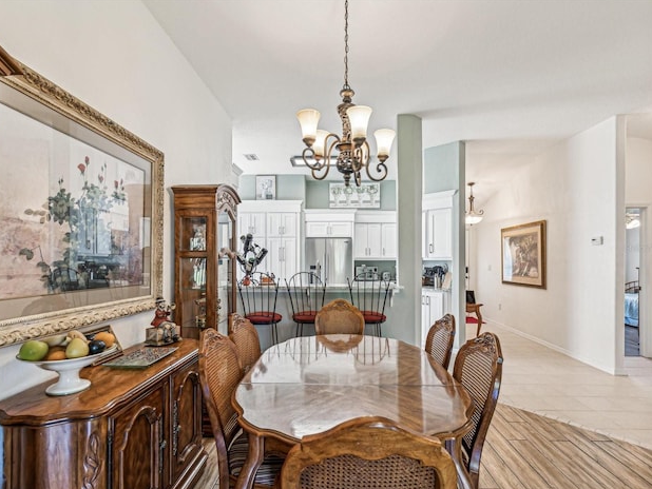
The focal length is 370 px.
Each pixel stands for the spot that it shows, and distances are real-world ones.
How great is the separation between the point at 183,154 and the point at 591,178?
4937 mm

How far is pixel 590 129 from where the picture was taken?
4.82m

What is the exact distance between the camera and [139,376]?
1587mm

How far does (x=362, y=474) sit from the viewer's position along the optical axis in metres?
0.92

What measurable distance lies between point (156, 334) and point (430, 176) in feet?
15.4

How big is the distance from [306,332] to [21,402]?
10.5 feet

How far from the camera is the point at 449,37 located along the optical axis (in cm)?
284

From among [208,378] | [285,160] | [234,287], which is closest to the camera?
[208,378]

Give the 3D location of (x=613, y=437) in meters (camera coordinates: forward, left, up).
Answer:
(2.83, -2.21, -1.49)

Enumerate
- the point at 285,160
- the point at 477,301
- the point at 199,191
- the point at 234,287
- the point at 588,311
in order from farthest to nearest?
1. the point at 477,301
2. the point at 285,160
3. the point at 588,311
4. the point at 234,287
5. the point at 199,191

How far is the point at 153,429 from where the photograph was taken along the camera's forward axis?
1.66 m

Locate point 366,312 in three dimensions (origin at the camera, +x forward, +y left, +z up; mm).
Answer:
(3992, -438, -734)

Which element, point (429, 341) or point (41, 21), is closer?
point (41, 21)

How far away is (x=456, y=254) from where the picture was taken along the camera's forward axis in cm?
523

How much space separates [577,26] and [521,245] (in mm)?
4508

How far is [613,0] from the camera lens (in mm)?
2431

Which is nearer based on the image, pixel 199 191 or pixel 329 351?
pixel 329 351

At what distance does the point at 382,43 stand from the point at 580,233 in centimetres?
393

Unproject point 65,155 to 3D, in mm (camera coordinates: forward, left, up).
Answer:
(1661, 1159, 397)

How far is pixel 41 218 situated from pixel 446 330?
2189 mm

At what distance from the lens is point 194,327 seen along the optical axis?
2917mm

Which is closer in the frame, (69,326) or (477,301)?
(69,326)

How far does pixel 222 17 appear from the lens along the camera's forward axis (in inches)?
103
